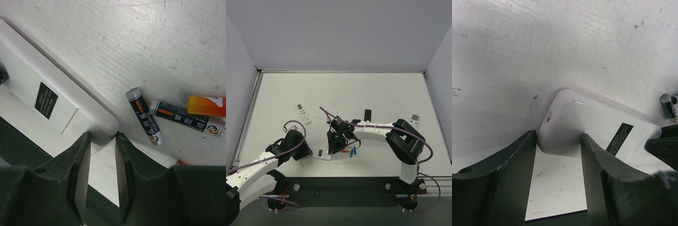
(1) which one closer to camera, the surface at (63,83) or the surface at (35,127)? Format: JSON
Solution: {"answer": "surface at (63,83)"}
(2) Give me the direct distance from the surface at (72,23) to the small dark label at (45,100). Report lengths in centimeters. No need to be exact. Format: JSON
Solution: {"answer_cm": 6}
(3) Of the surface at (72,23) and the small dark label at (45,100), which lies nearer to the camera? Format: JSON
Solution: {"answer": "surface at (72,23)"}
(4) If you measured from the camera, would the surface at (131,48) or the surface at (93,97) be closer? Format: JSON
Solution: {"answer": "surface at (131,48)"}
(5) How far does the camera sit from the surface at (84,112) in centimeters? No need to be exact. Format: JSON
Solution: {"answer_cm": 13}
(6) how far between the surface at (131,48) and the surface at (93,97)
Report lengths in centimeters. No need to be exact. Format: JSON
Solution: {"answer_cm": 5}
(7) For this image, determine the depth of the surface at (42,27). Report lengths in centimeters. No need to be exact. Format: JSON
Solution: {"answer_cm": 13}
